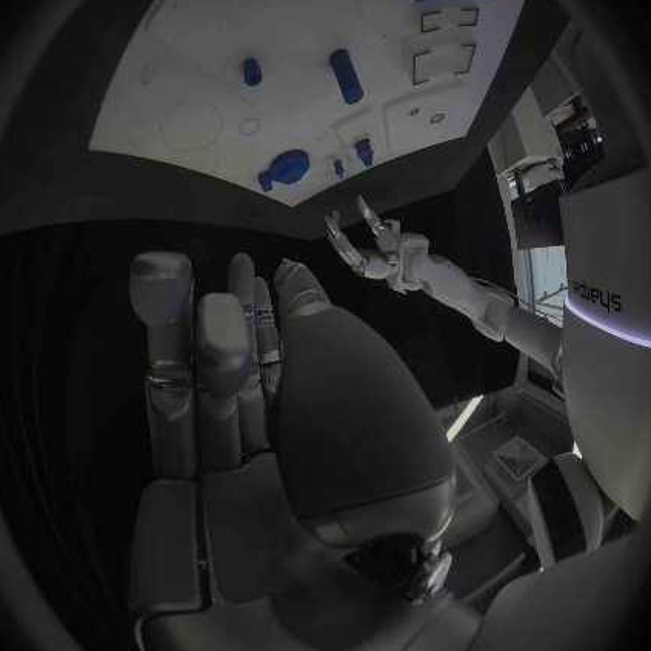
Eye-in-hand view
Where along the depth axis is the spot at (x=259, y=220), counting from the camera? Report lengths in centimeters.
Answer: 43.6 cm, roughly.
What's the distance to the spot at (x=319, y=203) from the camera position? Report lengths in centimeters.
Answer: 46.2 cm, roughly.
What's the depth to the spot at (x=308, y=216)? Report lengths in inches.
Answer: Its depth is about 20.7 in.
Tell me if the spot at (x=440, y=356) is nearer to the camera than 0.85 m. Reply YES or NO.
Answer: NO
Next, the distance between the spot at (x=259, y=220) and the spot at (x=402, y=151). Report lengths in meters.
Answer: roughly 0.322 m
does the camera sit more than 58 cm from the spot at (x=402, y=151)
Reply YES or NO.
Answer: NO
